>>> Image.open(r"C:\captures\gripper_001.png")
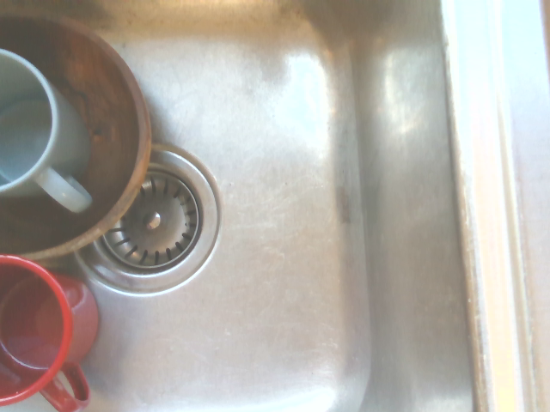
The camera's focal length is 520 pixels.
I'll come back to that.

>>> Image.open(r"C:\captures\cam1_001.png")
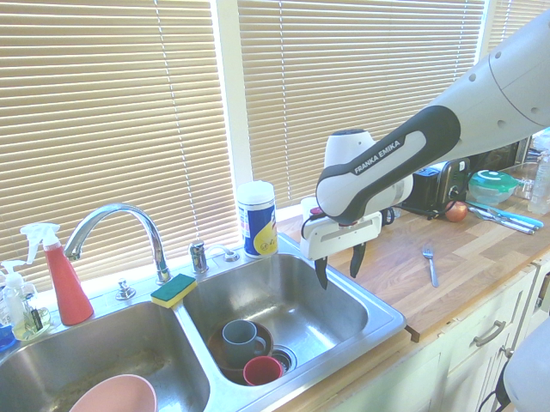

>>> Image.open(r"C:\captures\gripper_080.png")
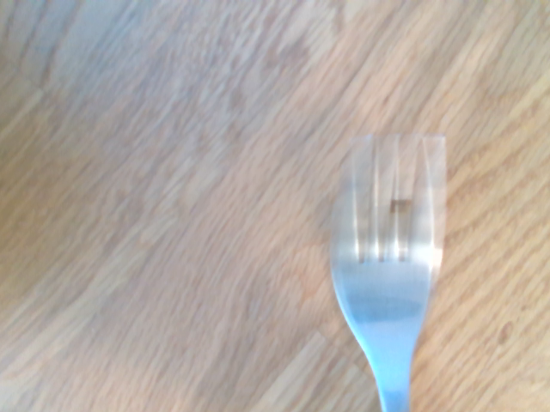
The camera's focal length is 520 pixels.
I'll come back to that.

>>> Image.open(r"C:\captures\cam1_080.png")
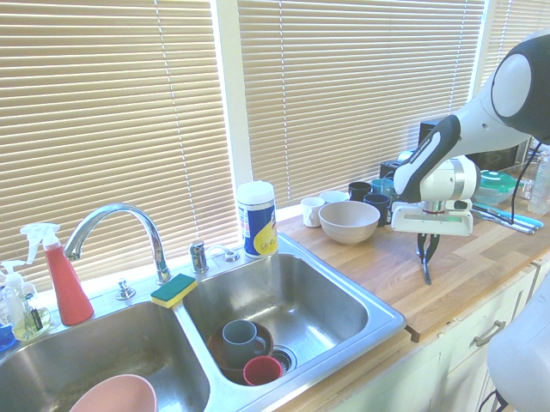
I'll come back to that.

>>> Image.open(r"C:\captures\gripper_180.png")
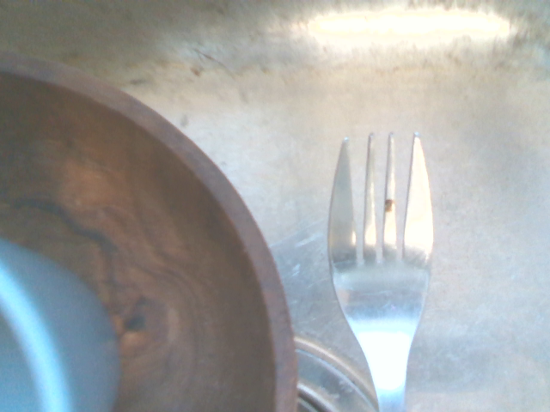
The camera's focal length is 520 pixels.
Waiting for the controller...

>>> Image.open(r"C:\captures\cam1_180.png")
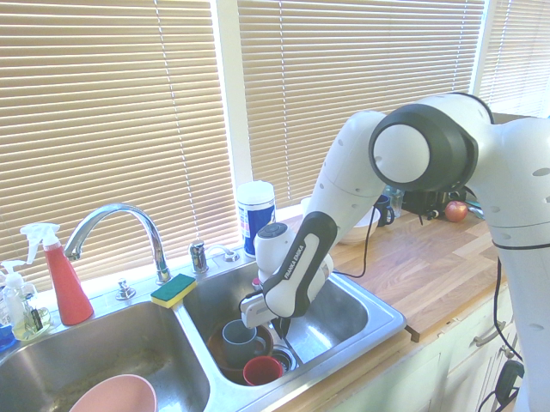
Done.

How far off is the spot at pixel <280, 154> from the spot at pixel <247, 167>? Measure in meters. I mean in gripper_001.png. 0.02 m
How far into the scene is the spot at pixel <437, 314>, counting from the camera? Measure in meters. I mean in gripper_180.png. 0.21 m
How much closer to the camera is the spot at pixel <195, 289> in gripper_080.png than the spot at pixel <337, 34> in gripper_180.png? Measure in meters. 0.08 m
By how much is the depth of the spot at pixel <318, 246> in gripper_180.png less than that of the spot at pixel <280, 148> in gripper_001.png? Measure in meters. 0.08 m
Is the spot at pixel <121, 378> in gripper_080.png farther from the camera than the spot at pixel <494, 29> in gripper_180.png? no
